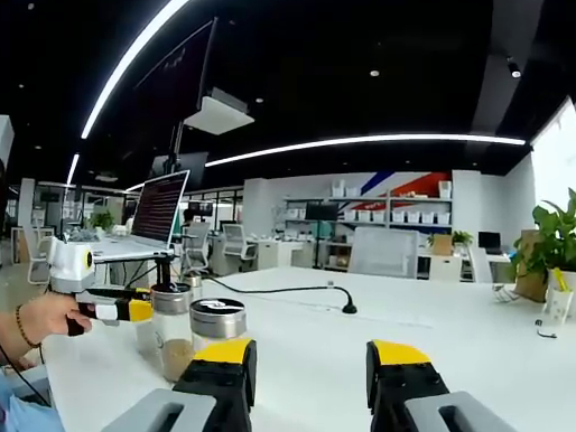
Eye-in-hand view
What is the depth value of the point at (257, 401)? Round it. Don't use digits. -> twenty centimetres
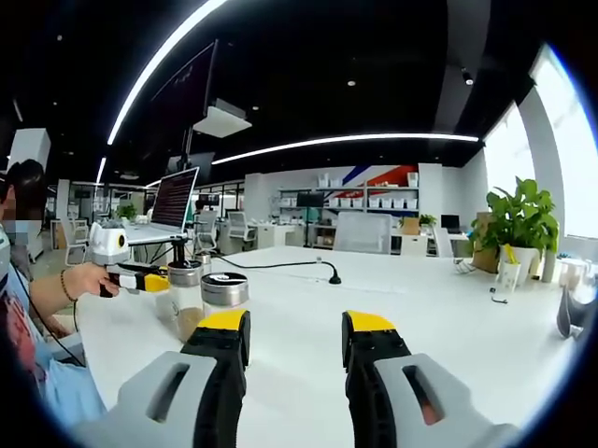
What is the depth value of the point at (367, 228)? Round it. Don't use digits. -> one hundred forty-five centimetres
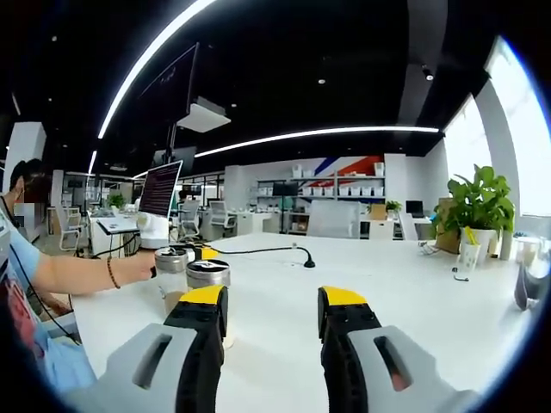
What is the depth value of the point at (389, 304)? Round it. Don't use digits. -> twenty-seven centimetres
